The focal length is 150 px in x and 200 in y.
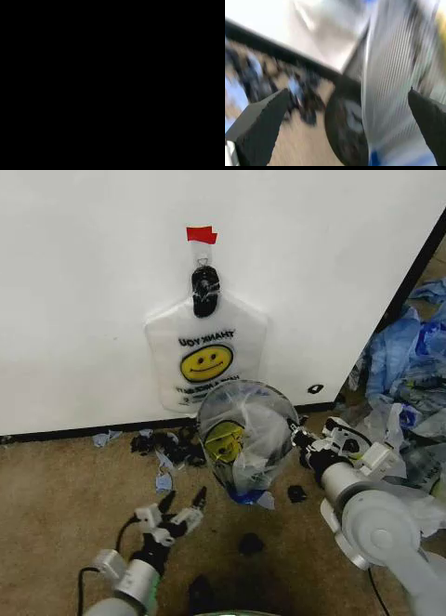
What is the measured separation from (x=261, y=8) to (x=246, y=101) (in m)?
0.182

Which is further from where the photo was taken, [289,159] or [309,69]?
[309,69]

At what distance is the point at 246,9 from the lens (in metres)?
0.388

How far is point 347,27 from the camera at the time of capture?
1.293ft

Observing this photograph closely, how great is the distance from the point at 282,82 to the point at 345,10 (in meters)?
0.261

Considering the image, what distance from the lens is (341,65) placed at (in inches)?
22.75

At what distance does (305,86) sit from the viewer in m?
0.536

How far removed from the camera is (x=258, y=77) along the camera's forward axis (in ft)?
1.433

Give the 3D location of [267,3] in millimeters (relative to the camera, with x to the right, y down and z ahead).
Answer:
(-171, -150, 391)

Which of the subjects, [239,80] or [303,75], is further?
[303,75]

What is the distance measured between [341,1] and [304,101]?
26.9cm

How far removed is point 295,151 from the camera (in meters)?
0.413

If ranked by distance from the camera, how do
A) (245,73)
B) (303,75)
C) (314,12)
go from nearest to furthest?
1. (314,12)
2. (245,73)
3. (303,75)

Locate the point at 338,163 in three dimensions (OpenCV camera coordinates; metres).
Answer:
(0.009, 0.192, 0.478)

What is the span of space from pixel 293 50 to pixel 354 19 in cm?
21.4

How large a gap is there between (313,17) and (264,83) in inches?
8.45

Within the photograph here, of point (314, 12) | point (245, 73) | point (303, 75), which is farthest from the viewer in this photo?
point (303, 75)

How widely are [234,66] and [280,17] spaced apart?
0.159m

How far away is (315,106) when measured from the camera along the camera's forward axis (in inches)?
20.77

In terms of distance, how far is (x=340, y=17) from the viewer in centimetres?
36.5

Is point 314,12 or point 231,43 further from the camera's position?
point 231,43

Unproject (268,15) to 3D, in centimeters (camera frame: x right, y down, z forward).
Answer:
(-17.7, -13.4, 40.8)

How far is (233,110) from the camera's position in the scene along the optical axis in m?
0.359
